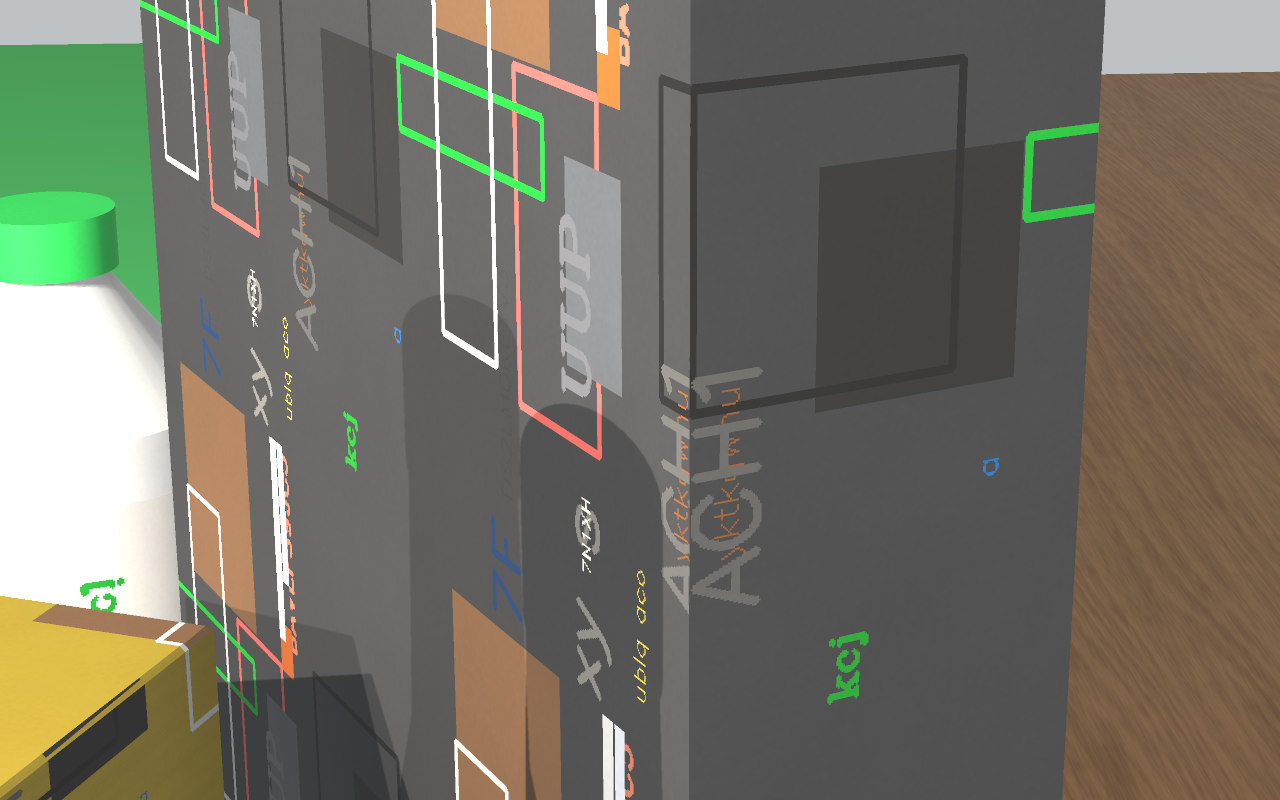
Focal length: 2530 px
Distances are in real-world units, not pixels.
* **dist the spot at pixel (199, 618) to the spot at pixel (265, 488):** 2.2 in
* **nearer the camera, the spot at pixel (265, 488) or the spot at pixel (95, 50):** the spot at pixel (265, 488)
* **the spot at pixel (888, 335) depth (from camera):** 11.3 in
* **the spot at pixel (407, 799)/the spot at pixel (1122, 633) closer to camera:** the spot at pixel (407, 799)
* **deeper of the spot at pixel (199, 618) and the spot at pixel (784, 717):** the spot at pixel (199, 618)
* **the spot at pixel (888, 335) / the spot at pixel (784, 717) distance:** 1.8 in
